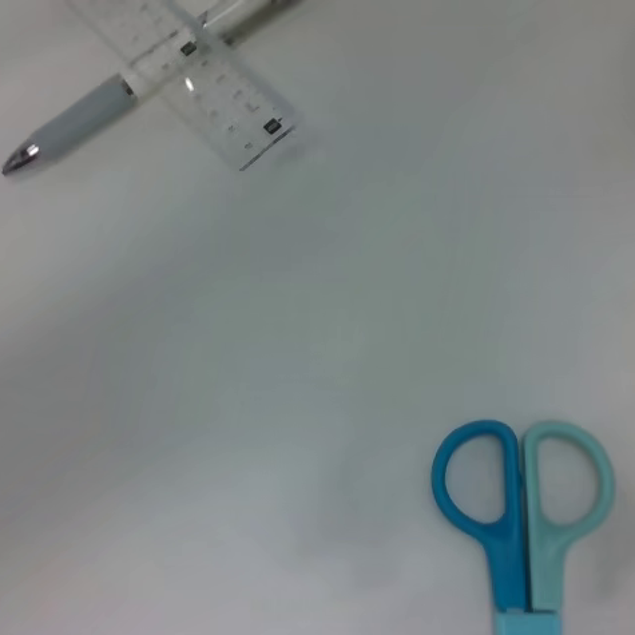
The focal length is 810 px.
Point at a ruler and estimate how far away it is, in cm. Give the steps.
Location: (194, 87)
Opposite edges: (154, 92), (211, 32)
Size in pixels = sqrt((211 - 154)**2 + (92 - 32)**2) = 83 px
True size ~ 3.0 cm
Distance = focal length * true size / size in pixels = 810 * 3.0 / 83 = 29.3 cm
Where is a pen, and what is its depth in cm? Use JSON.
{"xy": [75, 129], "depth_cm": 29.6}
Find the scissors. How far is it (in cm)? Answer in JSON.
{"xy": [522, 515], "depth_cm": 23.8}
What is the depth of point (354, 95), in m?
0.29
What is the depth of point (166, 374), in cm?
26.9
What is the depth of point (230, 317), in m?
0.27
